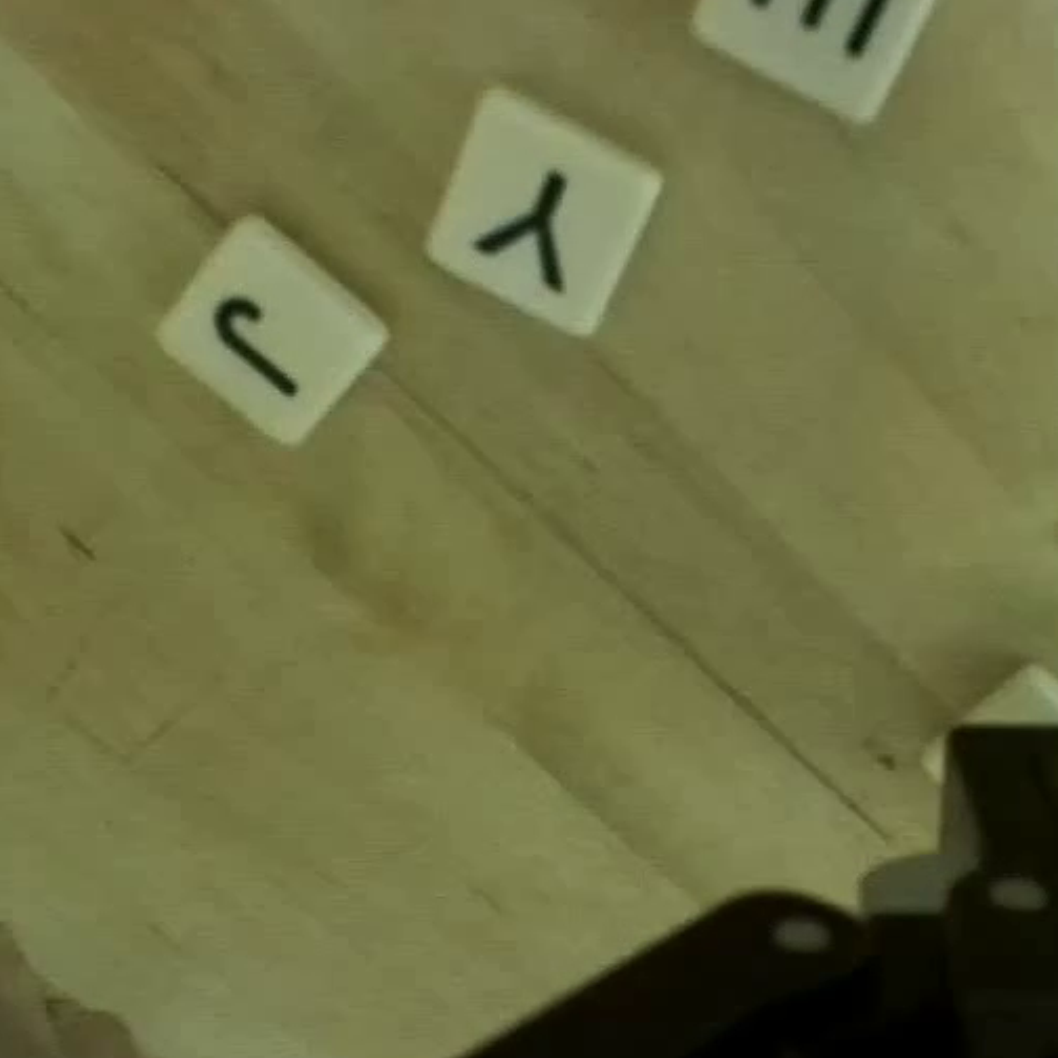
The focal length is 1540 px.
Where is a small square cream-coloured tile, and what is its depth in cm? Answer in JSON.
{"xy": [273, 336], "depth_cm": 16.3}
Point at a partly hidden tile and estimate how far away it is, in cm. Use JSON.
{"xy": [1029, 704], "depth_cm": 18.1}
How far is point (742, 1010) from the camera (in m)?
0.110
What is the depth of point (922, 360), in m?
0.159
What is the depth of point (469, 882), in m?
0.211
